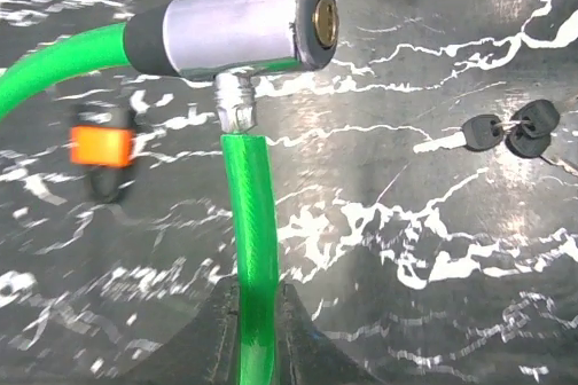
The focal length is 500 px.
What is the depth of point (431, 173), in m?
0.325
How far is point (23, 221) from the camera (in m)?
0.395
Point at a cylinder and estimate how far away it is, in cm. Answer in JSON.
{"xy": [255, 28], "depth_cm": 11.6}
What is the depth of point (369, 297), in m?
0.338
